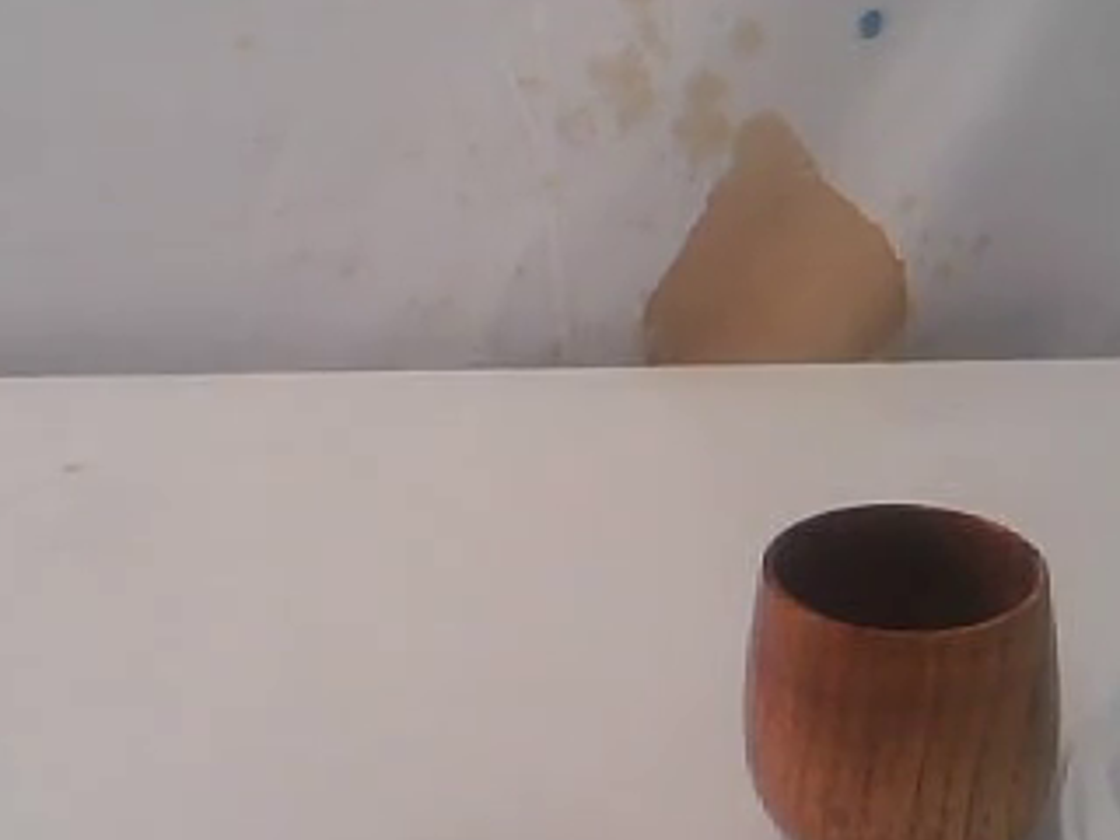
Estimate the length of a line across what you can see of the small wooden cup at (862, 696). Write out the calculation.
True size ≈ 7.0 cm
Edges: (747, 696), (1058, 696)
Size in pixels = 1058 − 747 = 311 px
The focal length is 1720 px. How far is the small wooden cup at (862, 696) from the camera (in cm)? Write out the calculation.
Depth = focal length × true size ÷ size in pixels = 1720 × 7.0 ÷ 311 = 38.7 cm
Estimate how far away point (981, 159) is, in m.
0.668
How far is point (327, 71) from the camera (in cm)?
66.1
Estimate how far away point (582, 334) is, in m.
0.726
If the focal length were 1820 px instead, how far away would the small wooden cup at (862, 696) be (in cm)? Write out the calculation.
Depth = focal length × true size ÷ size in pixels = 1820 × 7.0 ÷ 311 = 41.0 cm
